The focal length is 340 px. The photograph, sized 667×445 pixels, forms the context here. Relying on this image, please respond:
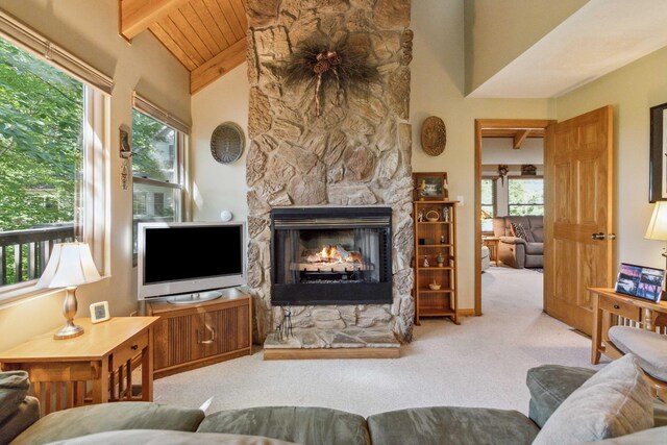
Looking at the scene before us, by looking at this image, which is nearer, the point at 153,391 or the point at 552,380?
the point at 552,380

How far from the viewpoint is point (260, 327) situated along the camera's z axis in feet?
10.2

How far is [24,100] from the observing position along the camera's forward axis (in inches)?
71.3

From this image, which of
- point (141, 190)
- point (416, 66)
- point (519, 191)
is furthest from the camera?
point (519, 191)

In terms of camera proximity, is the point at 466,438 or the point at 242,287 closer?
the point at 466,438

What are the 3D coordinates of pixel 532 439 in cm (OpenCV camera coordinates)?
(63, 69, 107)

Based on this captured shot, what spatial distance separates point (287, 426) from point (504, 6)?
3.77 m

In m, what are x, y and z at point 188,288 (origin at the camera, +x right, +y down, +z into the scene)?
(-1.21, 0.55, 2.80)

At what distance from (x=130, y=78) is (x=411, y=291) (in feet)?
10.0

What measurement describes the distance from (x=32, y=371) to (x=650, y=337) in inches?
134

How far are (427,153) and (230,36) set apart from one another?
258cm

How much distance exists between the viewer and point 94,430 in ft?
3.38

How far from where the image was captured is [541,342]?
3.16 meters

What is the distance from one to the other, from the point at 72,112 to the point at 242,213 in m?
1.98

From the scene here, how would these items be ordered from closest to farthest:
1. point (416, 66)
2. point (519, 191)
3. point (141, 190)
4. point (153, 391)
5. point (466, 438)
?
point (466, 438), point (153, 391), point (141, 190), point (416, 66), point (519, 191)

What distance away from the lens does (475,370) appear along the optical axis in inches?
103

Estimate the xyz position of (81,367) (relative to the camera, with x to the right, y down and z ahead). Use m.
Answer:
(-1.19, 0.68, 1.59)

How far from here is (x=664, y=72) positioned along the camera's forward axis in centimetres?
269

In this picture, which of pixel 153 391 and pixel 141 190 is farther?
pixel 141 190

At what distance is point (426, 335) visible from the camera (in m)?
3.38

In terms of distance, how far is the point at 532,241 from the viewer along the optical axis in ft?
24.7

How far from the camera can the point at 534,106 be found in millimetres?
3945

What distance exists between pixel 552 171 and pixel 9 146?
4.64 m
